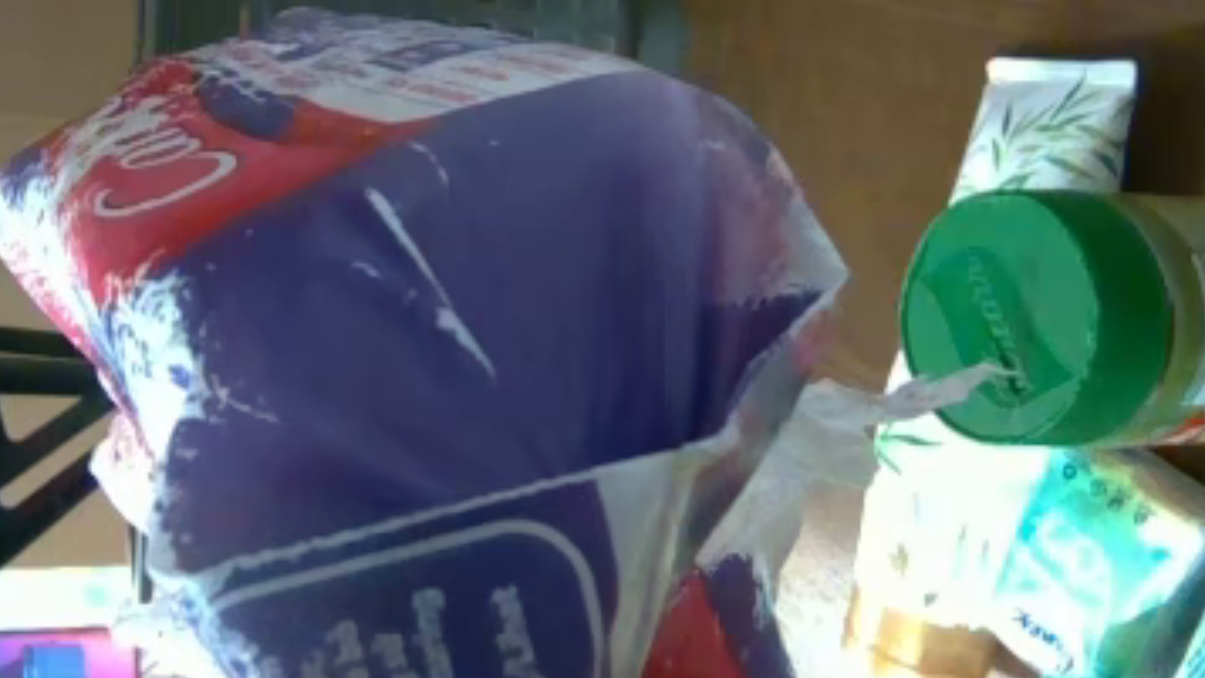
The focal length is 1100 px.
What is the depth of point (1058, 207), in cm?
26.5
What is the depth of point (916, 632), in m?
0.36
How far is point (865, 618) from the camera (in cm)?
37.7
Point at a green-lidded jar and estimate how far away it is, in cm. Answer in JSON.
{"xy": [1125, 298], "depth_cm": 24.9}
